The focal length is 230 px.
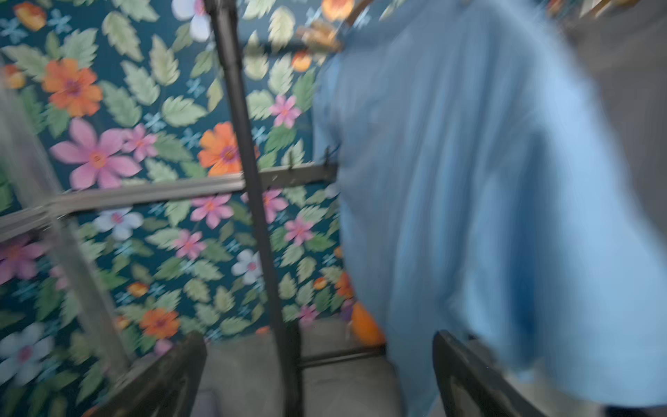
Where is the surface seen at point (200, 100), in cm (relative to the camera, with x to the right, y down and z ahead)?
(-23.7, -20.1, 45.7)

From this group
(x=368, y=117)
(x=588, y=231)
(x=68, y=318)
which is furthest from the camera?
(x=68, y=318)

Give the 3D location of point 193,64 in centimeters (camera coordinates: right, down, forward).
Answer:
(-24.0, -25.6, 43.7)

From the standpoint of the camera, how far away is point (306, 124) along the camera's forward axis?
507 millimetres

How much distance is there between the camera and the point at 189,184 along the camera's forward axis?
0.50m

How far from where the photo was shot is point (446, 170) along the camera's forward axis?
21.1 centimetres

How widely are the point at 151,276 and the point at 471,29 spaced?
27.59 inches

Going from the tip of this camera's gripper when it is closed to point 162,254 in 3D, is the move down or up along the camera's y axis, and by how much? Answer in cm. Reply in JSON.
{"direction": "down", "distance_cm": 4.7}

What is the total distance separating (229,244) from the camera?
22.38 inches

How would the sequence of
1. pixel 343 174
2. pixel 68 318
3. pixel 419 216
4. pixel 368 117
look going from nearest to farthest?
1. pixel 419 216
2. pixel 368 117
3. pixel 343 174
4. pixel 68 318

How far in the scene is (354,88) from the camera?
367mm

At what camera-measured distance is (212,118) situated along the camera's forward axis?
47.2 cm

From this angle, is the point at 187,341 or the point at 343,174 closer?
the point at 187,341

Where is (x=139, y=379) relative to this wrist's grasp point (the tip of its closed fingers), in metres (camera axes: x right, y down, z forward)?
(-0.054, -0.003, -0.026)

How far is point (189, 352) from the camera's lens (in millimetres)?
84

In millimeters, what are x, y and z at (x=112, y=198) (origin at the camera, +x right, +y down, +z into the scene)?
(-426, -23, 475)

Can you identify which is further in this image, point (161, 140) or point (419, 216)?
point (161, 140)

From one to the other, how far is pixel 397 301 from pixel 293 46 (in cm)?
46.3

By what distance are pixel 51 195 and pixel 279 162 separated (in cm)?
43.8

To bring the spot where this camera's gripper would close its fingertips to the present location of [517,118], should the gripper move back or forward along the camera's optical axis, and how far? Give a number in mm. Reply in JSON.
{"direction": "forward", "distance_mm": 58}

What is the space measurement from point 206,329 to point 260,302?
15.7cm

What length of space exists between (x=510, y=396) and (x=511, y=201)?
0.15 meters

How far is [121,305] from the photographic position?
563mm

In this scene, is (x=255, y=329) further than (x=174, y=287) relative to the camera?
Yes

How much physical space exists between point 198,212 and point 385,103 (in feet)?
1.49

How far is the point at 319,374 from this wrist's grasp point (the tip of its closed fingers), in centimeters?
50.8

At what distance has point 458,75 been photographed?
196 millimetres
